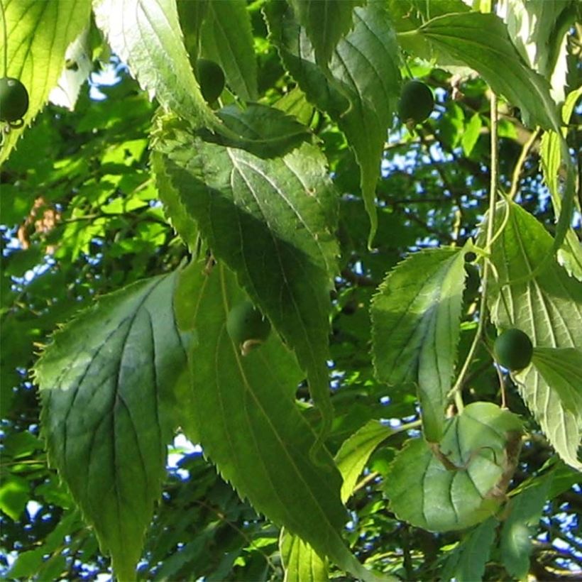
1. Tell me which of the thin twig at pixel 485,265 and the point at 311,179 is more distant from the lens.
The thin twig at pixel 485,265
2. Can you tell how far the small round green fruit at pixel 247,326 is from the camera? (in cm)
41.6 cm
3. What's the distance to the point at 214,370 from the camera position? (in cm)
42.0 cm
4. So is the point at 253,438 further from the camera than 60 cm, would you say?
No
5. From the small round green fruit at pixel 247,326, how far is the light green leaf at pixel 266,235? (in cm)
4.7 cm
